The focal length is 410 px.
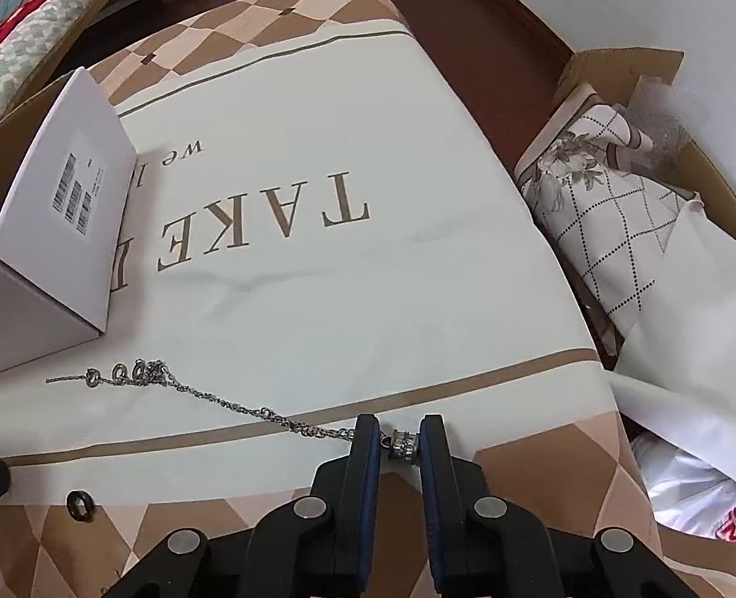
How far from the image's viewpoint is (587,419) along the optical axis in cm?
12.0

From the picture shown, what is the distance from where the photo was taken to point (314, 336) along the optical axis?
145mm

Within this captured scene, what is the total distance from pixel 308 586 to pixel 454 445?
74mm

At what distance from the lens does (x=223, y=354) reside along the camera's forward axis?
14.6 centimetres

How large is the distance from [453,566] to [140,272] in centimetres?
17.1

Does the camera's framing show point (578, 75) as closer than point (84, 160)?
No

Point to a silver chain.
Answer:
(215, 399)

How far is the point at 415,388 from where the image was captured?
0.13 m

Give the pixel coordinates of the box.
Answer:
(34, 281)

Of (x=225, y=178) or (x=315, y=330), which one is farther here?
(x=225, y=178)

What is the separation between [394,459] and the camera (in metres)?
0.12

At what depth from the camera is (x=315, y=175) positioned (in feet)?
0.58

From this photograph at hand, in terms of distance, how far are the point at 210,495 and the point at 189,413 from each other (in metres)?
0.03

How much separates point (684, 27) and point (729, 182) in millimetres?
275

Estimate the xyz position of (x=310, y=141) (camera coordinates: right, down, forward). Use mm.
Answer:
(-29, -76, 188)

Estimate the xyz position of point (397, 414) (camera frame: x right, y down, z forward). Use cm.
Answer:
(0.9, 3.7, 13.0)

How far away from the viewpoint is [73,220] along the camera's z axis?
0.14 m

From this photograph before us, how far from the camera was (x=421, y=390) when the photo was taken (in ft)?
0.43

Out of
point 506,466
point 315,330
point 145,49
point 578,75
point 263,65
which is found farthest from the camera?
point 578,75
